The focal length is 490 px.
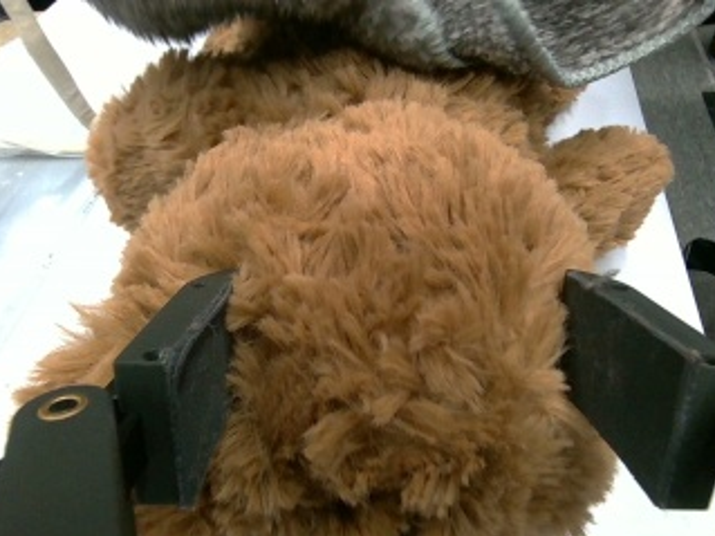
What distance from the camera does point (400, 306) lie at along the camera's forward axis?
3.28 inches

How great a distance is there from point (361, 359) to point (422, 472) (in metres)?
0.02

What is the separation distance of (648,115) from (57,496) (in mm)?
1492

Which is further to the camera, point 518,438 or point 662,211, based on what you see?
point 662,211

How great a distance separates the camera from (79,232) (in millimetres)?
270

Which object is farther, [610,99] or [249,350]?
[610,99]

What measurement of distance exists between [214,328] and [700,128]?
1.46 m

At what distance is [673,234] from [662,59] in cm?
149.4

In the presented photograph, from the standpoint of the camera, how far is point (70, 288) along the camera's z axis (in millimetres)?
246

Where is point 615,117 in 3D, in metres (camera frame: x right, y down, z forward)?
(0.147, -0.086, 0.275)

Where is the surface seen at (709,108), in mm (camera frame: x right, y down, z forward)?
(902, -408, 1236)

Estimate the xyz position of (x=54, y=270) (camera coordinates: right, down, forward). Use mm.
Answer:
(-159, 1, 254)

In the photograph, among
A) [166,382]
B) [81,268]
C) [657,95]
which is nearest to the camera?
[166,382]

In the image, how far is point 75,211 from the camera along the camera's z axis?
0.922ft

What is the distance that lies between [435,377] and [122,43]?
437 mm

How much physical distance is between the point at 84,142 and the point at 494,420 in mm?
319

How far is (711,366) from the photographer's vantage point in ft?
0.20

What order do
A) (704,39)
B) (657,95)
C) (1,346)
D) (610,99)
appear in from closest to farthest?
1. (1,346)
2. (610,99)
3. (657,95)
4. (704,39)

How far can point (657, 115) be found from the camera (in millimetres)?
1245

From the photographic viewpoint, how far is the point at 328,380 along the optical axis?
7.8 cm

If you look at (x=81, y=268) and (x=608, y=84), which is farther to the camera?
(x=608, y=84)

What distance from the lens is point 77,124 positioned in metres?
0.32

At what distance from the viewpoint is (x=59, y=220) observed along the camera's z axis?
0.909 ft
